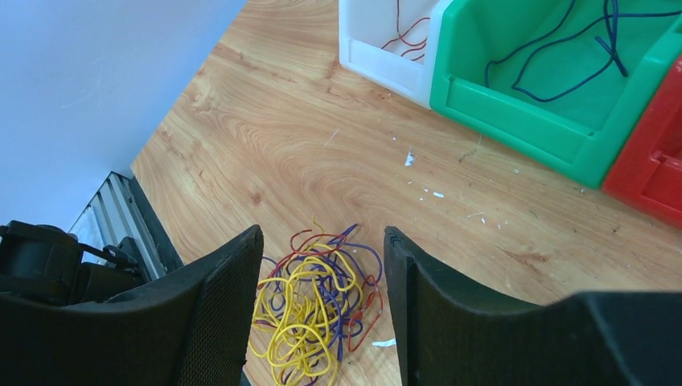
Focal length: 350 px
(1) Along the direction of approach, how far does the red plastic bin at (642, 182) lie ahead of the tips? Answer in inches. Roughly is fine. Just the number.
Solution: 1
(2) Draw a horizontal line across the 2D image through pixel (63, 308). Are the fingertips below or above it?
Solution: Above.
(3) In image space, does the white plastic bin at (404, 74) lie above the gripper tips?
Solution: Yes.
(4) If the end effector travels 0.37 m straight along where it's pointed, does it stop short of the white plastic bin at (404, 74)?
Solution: No.
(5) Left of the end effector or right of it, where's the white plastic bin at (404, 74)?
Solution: right
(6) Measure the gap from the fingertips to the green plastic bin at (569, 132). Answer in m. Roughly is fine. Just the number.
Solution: 0.14
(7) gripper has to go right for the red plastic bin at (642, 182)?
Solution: Yes.
